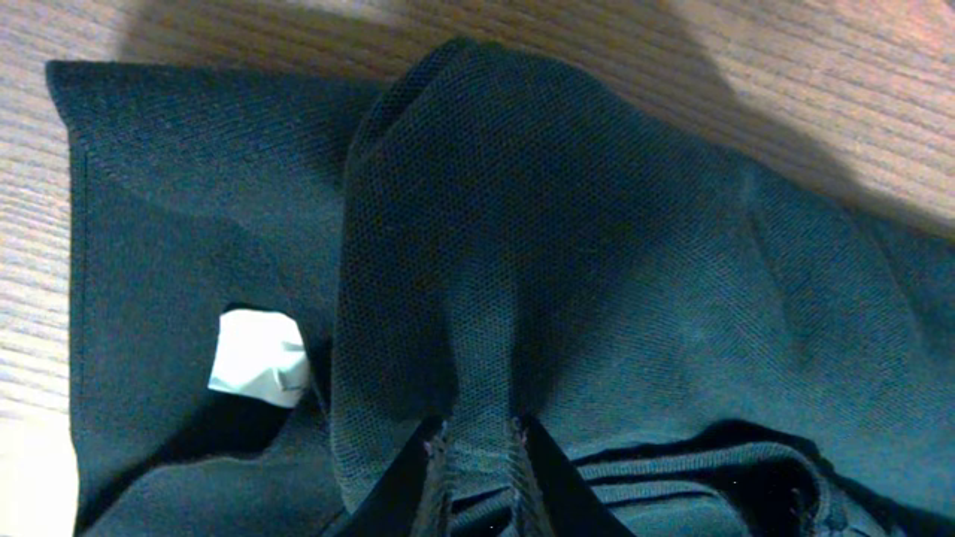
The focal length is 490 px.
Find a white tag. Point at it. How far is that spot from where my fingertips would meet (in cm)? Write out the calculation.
Where the fingertips would meet: at (475, 440), depth ≈ 9.5 cm
White tag: at (257, 358), depth ≈ 14.3 cm
Forward = object depth − fingertip depth = 14.3 − 9.5 = 4.8 cm
Right of the fingertips ≈ -6.5 cm
Down from the fingertips ≈ -0.7 cm
Distance = √(forward² + right² + down²) = √(4.8² + (-6.5)² + (-0.7)²) = 8.1 cm
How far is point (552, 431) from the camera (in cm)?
10.4
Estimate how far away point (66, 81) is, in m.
0.082
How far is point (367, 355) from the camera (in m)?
0.088
